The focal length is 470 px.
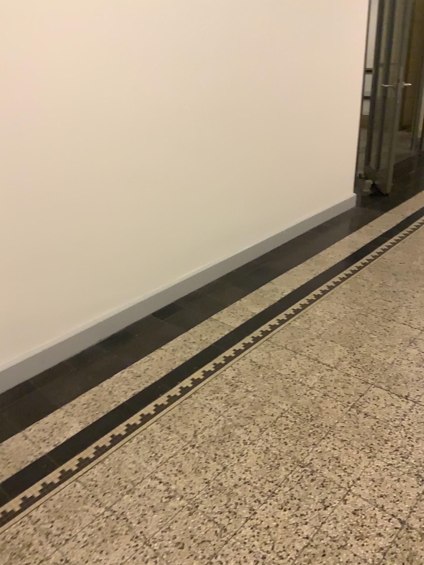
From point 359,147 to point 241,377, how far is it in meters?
3.02

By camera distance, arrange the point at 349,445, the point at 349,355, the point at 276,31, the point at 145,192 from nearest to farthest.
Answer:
the point at 349,445, the point at 349,355, the point at 145,192, the point at 276,31

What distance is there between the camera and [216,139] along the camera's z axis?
298 cm

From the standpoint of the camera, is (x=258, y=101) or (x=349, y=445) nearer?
(x=349, y=445)

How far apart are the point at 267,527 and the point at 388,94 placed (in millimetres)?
4019

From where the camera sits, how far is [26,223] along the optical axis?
219 cm

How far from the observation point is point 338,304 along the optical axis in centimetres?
291

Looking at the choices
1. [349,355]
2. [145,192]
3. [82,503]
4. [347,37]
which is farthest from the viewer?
[347,37]

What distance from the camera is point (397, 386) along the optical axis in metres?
2.15

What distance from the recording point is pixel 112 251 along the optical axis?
2607 mm

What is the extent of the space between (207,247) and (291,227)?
38.9 inches

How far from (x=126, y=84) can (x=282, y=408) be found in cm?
174

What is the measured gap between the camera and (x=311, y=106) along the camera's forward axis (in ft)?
11.9

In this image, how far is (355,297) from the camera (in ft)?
9.75

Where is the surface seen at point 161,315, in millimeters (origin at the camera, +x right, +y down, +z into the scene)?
(-304, 240, 2877)

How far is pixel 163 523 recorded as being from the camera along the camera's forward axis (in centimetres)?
159

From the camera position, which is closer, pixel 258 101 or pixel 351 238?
pixel 258 101

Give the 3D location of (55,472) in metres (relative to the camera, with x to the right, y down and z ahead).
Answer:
(-0.60, 0.75, 1.82)

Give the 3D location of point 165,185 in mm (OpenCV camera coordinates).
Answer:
(-267, -534, 2770)

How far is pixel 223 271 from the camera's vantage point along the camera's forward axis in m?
3.35

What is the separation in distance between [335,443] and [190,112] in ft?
6.38

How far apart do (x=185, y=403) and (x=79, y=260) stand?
93cm

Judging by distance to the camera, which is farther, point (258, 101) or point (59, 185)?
point (258, 101)
